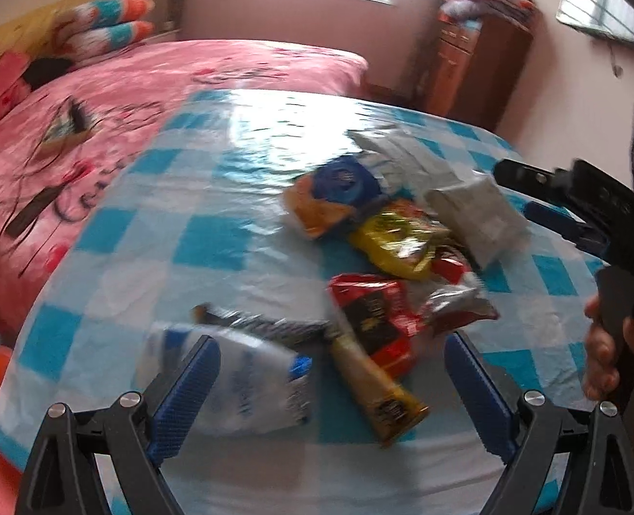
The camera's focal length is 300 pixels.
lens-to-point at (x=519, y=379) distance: 16.9 centimetres.
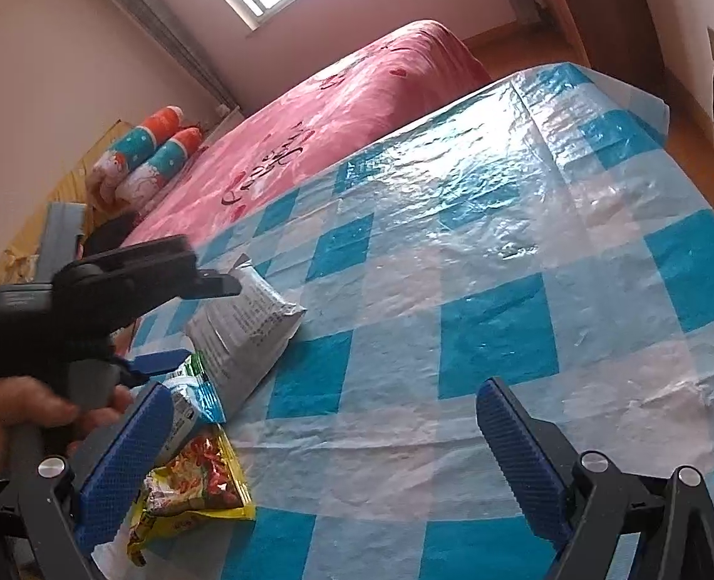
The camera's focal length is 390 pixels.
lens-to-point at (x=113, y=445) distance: 7.3 centimetres.
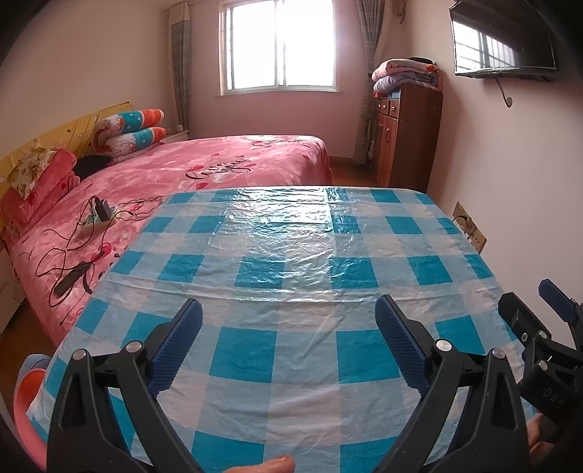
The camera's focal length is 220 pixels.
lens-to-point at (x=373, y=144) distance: 214.8 centimetres.
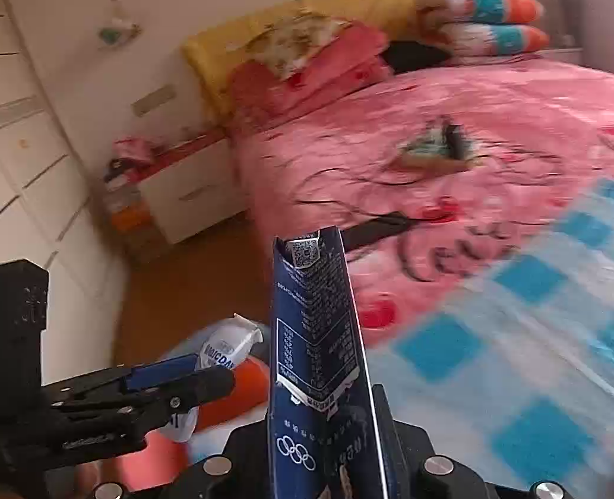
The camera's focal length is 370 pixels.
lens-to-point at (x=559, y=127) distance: 73.6 centimetres.
